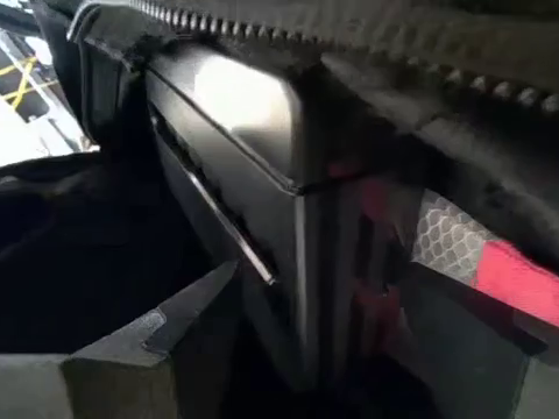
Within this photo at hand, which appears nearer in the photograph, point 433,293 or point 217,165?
point 433,293

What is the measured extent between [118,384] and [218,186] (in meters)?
0.10

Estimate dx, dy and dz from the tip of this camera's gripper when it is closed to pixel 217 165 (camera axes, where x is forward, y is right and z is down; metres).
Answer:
(0.023, -0.035, -0.035)

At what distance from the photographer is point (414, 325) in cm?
9.6

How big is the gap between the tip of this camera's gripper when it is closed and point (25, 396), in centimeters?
8.2

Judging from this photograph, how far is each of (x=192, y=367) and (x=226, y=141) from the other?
70 mm

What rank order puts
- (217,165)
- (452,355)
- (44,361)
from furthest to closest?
(217,165) > (452,355) > (44,361)

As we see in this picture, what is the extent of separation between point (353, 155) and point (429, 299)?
3.9cm

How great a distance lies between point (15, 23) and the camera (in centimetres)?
33.5

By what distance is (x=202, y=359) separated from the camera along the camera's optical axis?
71 mm

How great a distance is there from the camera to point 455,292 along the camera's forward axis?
81mm

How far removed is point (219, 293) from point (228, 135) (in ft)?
0.17

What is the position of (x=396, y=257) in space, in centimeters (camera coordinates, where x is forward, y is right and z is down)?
(11.4, 3.6, 1.5)

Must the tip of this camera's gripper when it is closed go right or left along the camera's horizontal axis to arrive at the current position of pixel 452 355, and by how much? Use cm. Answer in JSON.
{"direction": "right", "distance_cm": 2.3}

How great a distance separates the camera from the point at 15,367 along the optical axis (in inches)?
1.37

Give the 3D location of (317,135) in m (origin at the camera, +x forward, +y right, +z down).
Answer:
(0.084, 0.008, -0.016)

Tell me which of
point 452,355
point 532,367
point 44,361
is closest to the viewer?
point 44,361

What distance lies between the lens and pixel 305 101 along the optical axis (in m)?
0.08

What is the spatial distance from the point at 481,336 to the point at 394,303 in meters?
0.06

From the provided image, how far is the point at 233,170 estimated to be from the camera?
0.12m

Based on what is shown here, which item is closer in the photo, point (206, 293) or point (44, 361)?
point (44, 361)

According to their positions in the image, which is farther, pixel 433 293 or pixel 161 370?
pixel 433 293

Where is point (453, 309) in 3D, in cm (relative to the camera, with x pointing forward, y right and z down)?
(7.7, 3.6, 2.1)

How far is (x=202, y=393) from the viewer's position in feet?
0.24

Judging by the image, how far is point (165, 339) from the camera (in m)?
0.06

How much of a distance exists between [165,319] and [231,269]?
3.1 centimetres
